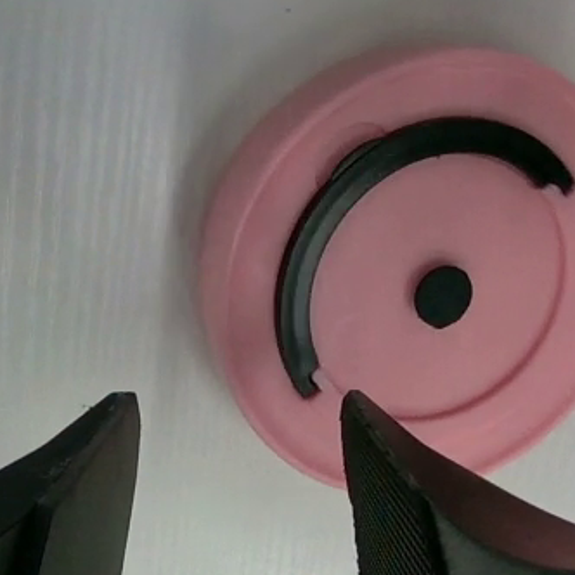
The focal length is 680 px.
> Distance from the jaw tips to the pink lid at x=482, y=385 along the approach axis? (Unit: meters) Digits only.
0.029
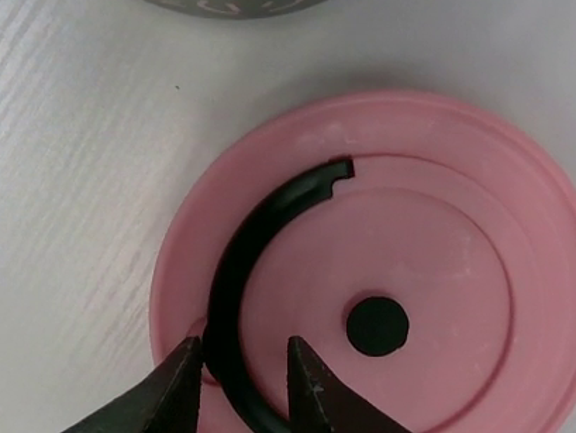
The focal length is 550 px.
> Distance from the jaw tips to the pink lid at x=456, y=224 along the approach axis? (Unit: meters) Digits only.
0.023
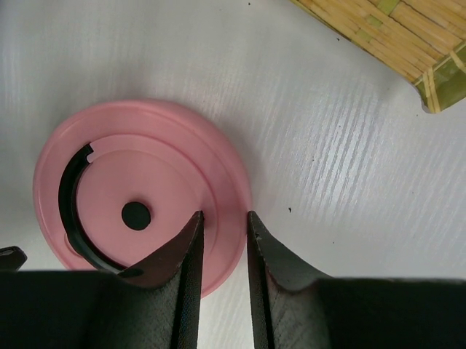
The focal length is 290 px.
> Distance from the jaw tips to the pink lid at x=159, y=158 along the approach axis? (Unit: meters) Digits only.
0.021
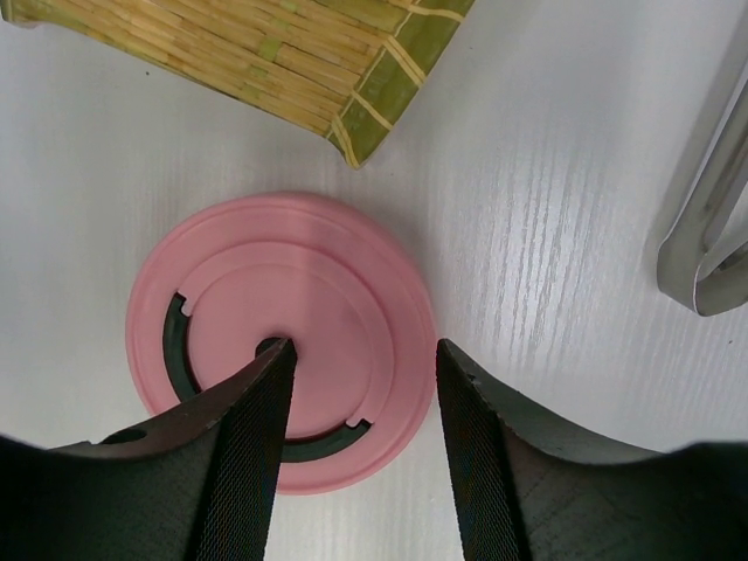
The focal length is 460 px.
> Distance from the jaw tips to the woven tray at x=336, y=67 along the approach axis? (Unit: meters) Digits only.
0.060
